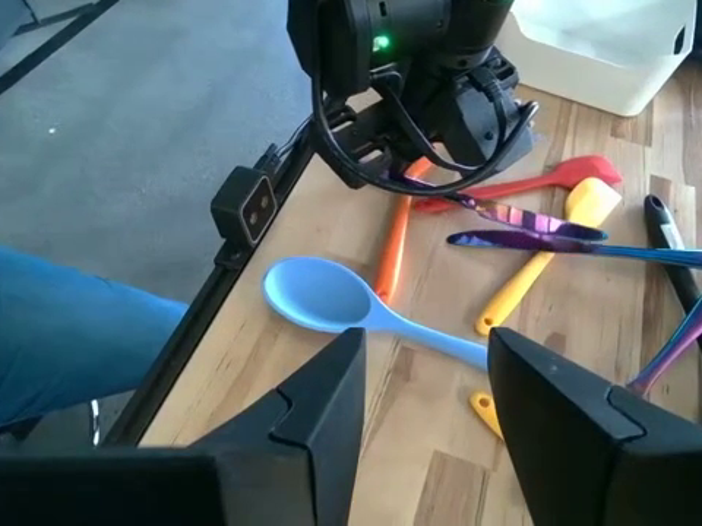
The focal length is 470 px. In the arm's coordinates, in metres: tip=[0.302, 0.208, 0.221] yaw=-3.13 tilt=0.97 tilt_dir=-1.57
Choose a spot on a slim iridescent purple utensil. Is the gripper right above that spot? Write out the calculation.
Slim iridescent purple utensil: at (527, 222)
Spot straight below the gripper: (399, 498)
Error right in the image ≈ 0.116 m
Error up in the image ≈ 0.220 m
Image right, in the arm's axes = (cos(yaw), sin(yaw)) = (cos(-3.13), sin(-3.13)) = (-1.000, -0.012)
Image up, in the arm's axes = (-sin(yaw), cos(yaw)) = (0.012, -1.000)
Move = error right × image right + error up × image up = 0.116 × (-1.000, -0.012) + 0.220 × (0.012, -1.000) = (-0.113, -0.221) m
Goal = tip + move = (0.302, 0.208) + (-0.113, -0.221) = (0.189, -0.013) m
Length of the move = √((-0.113)² + (-0.221)²) = 0.248 m
Lined up (within 0.02 m)? 0.248 ≥ 0.02, so no
